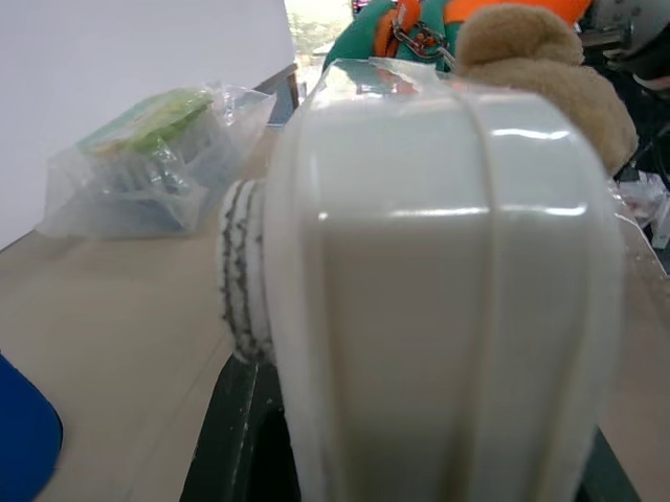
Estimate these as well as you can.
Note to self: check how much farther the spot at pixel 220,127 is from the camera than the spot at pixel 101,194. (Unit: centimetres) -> 11.6 cm.
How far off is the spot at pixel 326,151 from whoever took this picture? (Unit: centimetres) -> 6.1 cm.
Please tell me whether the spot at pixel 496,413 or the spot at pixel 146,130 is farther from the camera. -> The spot at pixel 146,130.
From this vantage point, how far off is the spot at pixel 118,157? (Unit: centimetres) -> 47.3 cm.
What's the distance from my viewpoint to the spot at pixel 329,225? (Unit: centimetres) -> 5.5 cm.
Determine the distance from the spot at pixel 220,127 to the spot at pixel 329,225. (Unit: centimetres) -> 59.6 cm.
